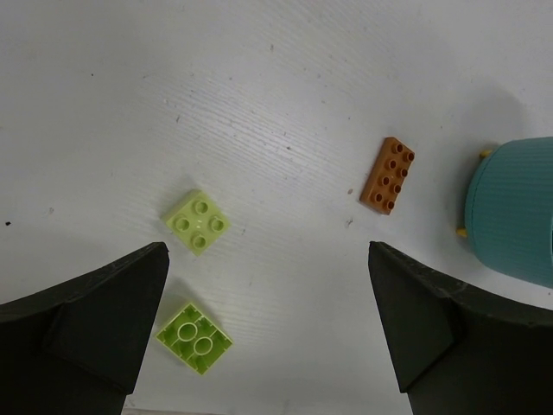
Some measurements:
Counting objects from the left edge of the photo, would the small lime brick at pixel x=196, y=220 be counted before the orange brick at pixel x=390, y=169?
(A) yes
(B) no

(A)

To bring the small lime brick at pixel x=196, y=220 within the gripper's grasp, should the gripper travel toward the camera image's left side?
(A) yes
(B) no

(A)

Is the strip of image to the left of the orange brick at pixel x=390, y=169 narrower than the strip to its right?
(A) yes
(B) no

(B)

